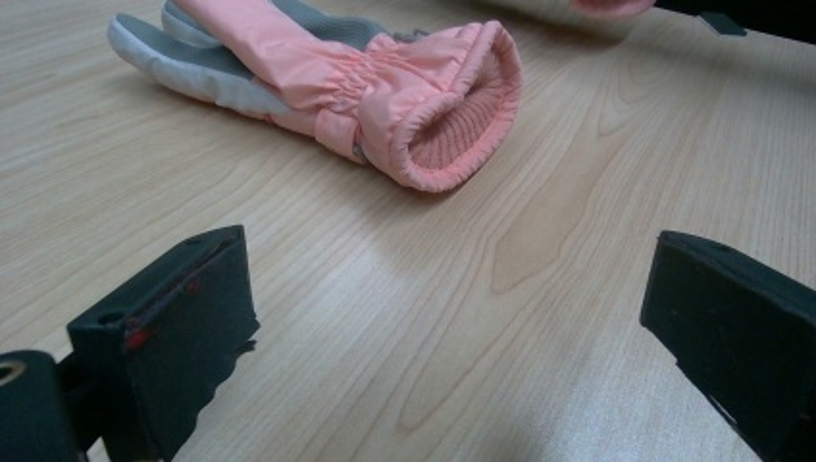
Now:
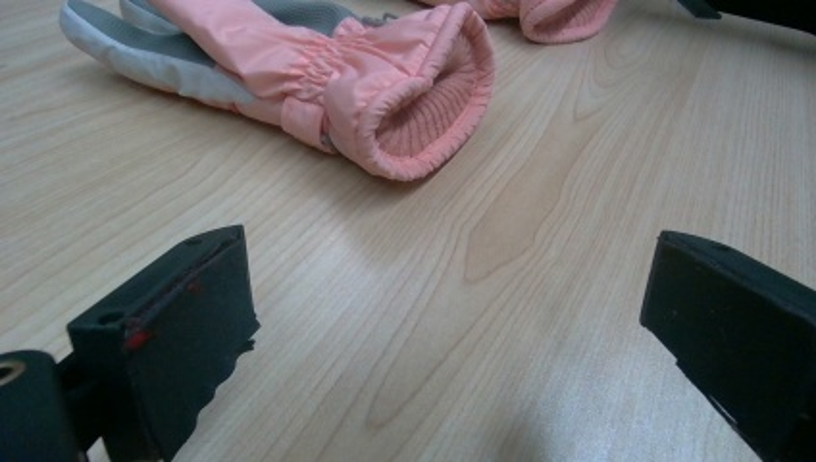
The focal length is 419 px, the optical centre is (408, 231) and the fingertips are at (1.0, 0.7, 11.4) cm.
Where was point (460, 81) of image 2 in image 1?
[488, 96]
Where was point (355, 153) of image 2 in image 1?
[387, 164]
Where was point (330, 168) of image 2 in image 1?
[360, 178]
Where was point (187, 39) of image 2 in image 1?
[227, 52]
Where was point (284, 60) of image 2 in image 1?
[320, 73]
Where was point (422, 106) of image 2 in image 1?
[452, 120]
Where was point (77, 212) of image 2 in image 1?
[122, 215]
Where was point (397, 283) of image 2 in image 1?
[426, 292]
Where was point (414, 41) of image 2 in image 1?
[446, 58]
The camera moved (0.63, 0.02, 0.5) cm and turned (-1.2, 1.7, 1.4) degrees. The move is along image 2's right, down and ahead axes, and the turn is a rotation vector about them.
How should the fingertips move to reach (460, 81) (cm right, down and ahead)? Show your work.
Match in image 1: (488, 96)
Lens distortion: small
Corrected for the turn = (488, 96) rotated by (1.2, -1.7, -1.4) degrees = (472, 85)
Disparity in x = 472 - 460 = 12 px
Pixels from centre = 472 - 408 = 64 px
Depth = (focal length * move right - pixels from centre * move ahead) / disparity = (419 * 0.63 - 64 * 0.5) / 12 = (263.97 - 32) / 12 = 231.97 / 12 = 19.3 cm
Right of the camera = (x - centre x) * depth / focal length = (460 - 408) * 19.3 / 419 = 2.4 cm
Down from the camera = (y - centre y) * depth / focal length = (81 - 231) * 19.3 / 419 = -6.9 cm
Offset = (right, down, depth) - fingertips = (2.4, -6.9, 19.3) - (1.0, 0.7, 11.4) = (1.4, -7.6, 7.9) cm
Between the fingers? no
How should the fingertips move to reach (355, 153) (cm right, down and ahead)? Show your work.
Match in image 1: (387, 164)
Lens distortion: small
Corrected for the turn = (387, 164) rotated by (1.2, -1.7, -1.4) degrees = (373, 156)
Disparity in x = 373 - 355 = 18 px
Pixels from centre = 373 - 408 = -35 px
Depth = (focal length * move right - pixels from centre * move ahead) / disparity = (419 * 0.63 - (-35) * 0.5) / 18 = (263.97 - (-17.5)) / 18 = 281.47 / 18 = 15.6 cm
Right of the camera = (x - centre x) * depth / focal length = (355 - 408) * 15.6 / 419 = -2.0 cm
Down from the camera = (y - centre y) * depth / focal length = (153 - 231) * 15.6 / 419 = -2.9 cm
Offset = (right, down, depth) - fingertips = (-2.0, -2.9, 15.6) - (1.0, 0.7, 11.4) = (-3.0, -3.6, 4.2) cm
Between the fingers? no
